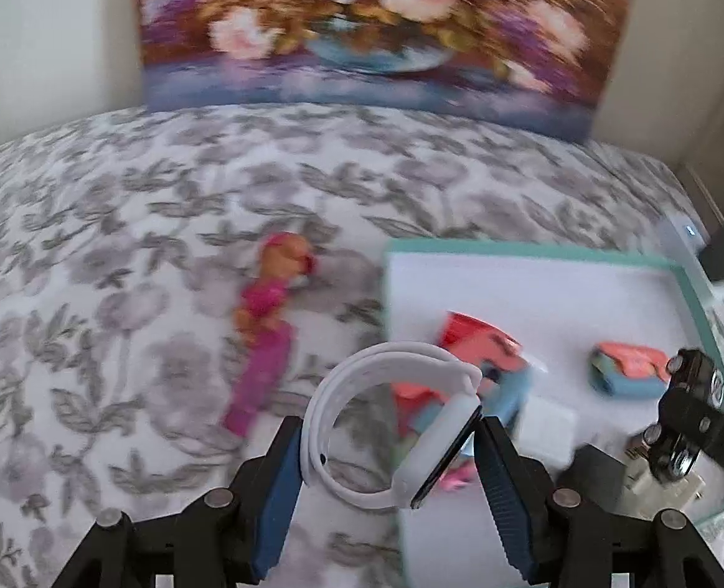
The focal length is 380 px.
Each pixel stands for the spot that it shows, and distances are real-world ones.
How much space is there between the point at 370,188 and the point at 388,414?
0.20 meters

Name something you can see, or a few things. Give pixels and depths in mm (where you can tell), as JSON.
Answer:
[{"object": "flower painting", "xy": [378, 6], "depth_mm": 334}, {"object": "grey floral bedspread", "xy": [79, 286], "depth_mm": 272}, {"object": "white smartwatch", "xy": [371, 398]}, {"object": "teal-rimmed white tray", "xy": [521, 253], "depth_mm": 274}, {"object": "pink doll", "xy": [269, 305], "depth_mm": 236}]

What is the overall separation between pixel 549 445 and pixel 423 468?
13.0cm

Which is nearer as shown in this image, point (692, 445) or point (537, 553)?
point (537, 553)

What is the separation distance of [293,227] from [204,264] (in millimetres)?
78

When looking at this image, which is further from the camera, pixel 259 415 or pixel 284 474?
pixel 259 415

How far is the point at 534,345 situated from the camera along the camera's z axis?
0.25m

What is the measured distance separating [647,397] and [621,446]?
0.04 metres

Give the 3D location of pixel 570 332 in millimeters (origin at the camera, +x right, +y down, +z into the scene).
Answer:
(158, 27, 259)

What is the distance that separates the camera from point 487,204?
1.099 ft

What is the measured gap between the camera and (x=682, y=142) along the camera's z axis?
432 millimetres

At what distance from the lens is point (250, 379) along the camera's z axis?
22.6cm

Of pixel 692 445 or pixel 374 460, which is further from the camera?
pixel 374 460

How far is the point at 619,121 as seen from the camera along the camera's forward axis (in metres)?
0.44

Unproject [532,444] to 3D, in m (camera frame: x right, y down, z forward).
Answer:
(0.093, 0.082, 0.183)

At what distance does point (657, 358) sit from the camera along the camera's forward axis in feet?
0.74

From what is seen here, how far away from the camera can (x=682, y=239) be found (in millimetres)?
302

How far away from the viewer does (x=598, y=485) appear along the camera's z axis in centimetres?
17.0
